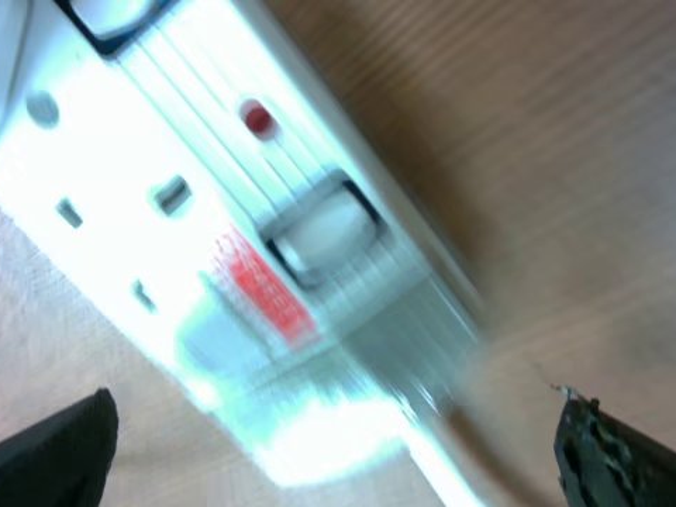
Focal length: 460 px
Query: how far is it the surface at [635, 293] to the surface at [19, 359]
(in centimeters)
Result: Around 18.3 centimeters, point to point.
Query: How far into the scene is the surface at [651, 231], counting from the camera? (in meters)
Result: Somewhere near 0.094 meters.
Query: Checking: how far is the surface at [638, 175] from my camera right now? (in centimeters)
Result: The surface at [638, 175] sits about 9.0 centimeters away.
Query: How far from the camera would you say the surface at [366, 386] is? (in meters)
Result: Looks like 0.096 meters.
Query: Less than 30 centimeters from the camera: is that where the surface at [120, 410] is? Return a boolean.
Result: true
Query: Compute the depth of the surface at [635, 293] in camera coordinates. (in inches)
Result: Around 3.9 inches.
